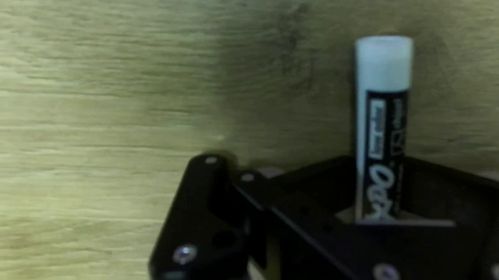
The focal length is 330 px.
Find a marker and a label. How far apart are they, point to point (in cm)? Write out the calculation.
Marker: at (384, 53), depth ≈ 11.4 cm
Label: at (386, 107), depth ≈ 11.9 cm
Offset in the image plane ≈ 1.9 cm
Depth offset = 11.9 − 11.4 = 0.5 cm
Total distance = √(offset in the image plane² + depth offset²) = √(1.9² + 0.5²) = 2.0 cm
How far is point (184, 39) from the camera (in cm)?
12.5
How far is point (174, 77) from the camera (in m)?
0.129
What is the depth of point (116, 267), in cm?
15.3
